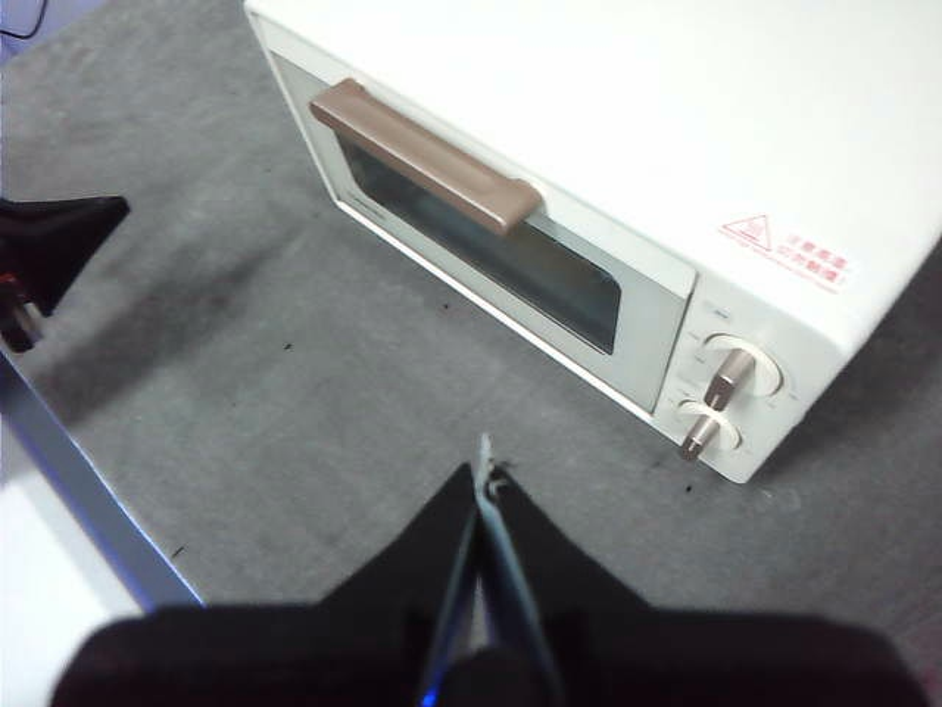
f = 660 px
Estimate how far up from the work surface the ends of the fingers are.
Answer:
about 29.6 centimetres
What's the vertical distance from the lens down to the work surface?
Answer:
about 42.6 centimetres
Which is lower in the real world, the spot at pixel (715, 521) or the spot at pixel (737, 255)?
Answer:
the spot at pixel (715, 521)
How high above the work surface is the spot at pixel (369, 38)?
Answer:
about 20.1 centimetres
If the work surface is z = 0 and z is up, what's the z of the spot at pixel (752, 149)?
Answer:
about 20.1 centimetres
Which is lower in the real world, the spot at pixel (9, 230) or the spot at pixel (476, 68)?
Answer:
the spot at pixel (9, 230)
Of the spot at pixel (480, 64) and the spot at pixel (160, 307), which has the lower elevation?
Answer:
the spot at pixel (160, 307)
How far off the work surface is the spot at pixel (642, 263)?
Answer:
about 17.8 centimetres
